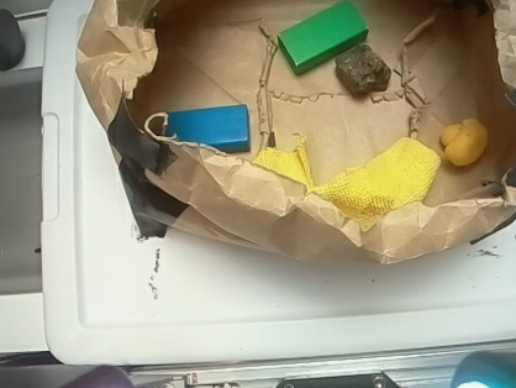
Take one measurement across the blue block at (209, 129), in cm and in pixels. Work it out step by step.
True span ≈ 5.9 cm
Edge pixels: (166, 129), (248, 129)
Span in pixels = 248 - 166 = 82 px
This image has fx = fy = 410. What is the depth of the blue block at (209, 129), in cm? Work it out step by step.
Distance from the camera = focal length * true span / span in pixels = 410 * 5.9 / 82 = 29.5 cm
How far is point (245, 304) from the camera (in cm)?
29.2
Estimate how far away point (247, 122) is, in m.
0.285
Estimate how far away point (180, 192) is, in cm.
19.7
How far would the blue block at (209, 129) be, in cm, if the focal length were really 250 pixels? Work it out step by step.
Distance from the camera = focal length * true span / span in pixels = 250 * 5.9 / 82 = 18.0 cm
